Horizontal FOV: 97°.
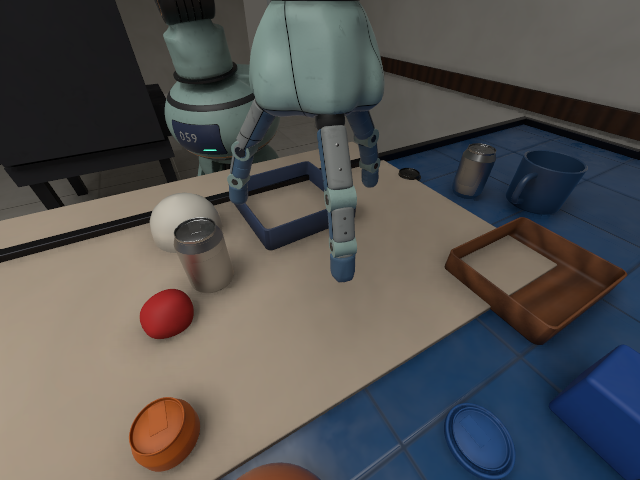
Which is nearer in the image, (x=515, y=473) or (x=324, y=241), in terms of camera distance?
(x=515, y=473)

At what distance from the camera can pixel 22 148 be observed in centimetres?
127.6

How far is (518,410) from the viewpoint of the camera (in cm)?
28.7

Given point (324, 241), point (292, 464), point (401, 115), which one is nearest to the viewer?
point (292, 464)

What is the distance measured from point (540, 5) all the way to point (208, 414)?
5.709 feet

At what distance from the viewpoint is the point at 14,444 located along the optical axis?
0.258 meters

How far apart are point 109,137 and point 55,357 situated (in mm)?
1472

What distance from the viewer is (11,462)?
0.248 m

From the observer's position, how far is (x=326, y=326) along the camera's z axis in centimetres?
35.1

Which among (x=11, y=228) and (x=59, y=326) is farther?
(x=11, y=228)

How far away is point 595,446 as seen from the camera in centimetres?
25.7

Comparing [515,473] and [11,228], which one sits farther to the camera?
[11,228]

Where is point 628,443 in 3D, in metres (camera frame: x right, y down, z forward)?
(0.254, 0.167, 0.232)

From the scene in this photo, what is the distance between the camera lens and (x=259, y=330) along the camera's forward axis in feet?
1.138

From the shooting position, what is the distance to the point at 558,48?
3.740ft

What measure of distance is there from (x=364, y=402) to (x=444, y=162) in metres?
0.625

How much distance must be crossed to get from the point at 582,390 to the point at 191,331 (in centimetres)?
40.2

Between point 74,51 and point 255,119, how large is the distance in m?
1.540

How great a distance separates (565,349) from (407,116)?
1.894 metres

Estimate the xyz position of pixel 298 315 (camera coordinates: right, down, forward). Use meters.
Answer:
(-0.028, 0.097, 0.363)

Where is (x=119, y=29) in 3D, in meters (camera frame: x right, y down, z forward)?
(-0.861, -0.904, 1.212)

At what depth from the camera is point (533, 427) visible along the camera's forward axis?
27.6cm

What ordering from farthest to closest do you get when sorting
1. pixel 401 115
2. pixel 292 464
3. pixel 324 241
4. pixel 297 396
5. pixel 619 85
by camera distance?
pixel 401 115
pixel 619 85
pixel 324 241
pixel 297 396
pixel 292 464
